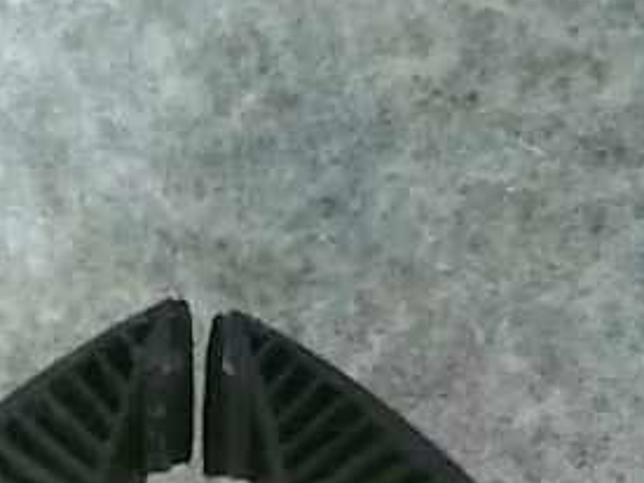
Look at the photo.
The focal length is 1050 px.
1. Is the separation between the point at (188, 139) and the camera under 7 inches? Return a boolean.
True
2. Is the point at (492, 179) at less than 2 inches from the camera? Return a boolean.
False
3. how far away is the point at (120, 148) from the camera in this shot
No need to be exact. Say it as you would aloud.
Five inches
4. Are the camera and the point at (132, 130) separated by more than 7 inches? Return a boolean.
False
